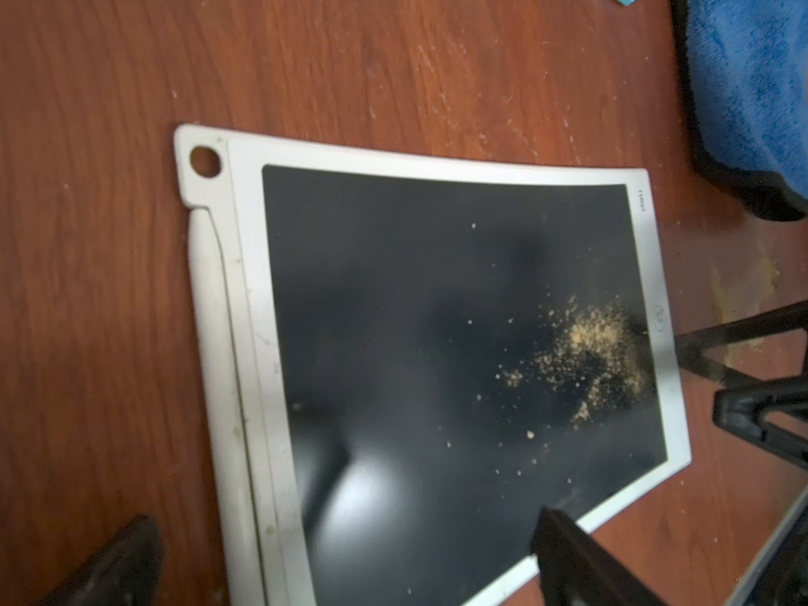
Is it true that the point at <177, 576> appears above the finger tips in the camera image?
No.
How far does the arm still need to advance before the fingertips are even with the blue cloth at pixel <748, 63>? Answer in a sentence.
Measured along the approach axis, the fingertips are short of the blue cloth at pixel <748, 63> by 0.249 m.
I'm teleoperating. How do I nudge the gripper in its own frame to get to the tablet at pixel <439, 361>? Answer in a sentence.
Reaching the tablet at pixel <439, 361> means the fingers travel 0.031 m right, 0.005 m up and 0.054 m forward.
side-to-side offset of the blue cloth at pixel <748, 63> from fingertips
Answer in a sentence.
I need to move sideways to line up with the blue cloth at pixel <748, 63>, and the move is 0.269 m right.
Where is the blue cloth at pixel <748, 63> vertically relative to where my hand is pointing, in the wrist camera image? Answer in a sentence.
In the eye-in-hand camera, the up/down gap between the gripper's aim and the blue cloth at pixel <748, 63> is 0.094 m up.
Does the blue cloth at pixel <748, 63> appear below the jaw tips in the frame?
No.
